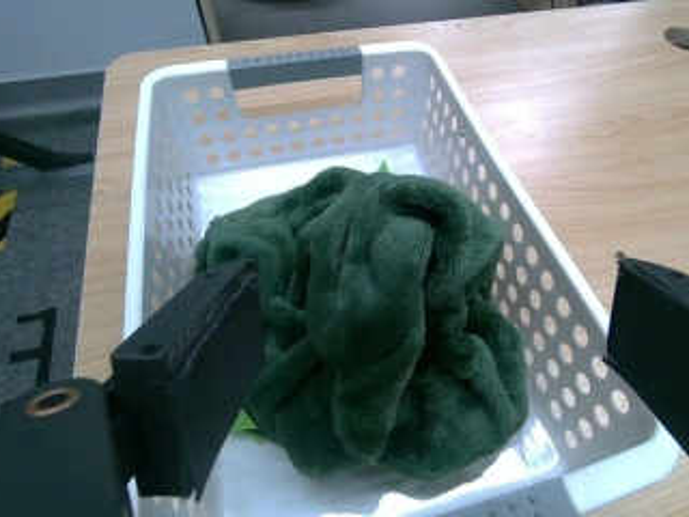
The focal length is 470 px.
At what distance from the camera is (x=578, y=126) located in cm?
35.5

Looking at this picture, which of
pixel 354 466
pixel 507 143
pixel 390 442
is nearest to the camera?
pixel 354 466

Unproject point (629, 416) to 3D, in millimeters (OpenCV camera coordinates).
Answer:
(103, 57, 159)

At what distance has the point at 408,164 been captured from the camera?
325mm

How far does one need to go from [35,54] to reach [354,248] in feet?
4.731

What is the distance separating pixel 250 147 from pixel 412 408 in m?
0.200

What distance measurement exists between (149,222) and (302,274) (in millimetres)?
70

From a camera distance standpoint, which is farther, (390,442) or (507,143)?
(507,143)

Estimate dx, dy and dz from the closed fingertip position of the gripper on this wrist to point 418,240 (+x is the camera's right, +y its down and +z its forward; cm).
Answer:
(0.5, -1.4, 4.5)

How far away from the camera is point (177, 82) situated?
0.272m

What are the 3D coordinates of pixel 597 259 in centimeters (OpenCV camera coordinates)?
(15.7, 0.1, 27.6)

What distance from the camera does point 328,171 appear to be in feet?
0.804

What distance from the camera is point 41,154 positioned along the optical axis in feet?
3.762

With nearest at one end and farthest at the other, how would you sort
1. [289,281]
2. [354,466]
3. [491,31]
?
[354,466] → [289,281] → [491,31]

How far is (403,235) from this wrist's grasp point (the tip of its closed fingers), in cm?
4.8

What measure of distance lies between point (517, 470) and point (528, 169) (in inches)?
8.20

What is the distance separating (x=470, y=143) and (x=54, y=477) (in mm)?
233

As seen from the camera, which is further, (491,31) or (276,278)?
(491,31)

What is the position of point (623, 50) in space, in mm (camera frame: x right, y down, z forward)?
(269, -201, 425)

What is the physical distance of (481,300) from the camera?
20.4cm

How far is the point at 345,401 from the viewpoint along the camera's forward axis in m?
0.158

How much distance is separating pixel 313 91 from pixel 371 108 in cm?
5.7

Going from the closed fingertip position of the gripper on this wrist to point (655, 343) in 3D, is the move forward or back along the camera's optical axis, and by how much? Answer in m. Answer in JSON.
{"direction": "back", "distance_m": 0.032}

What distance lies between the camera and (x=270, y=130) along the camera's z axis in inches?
12.05

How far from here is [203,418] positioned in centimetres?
7.4

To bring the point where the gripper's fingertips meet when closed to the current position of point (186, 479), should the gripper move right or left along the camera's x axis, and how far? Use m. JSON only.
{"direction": "left", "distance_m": 0.043}
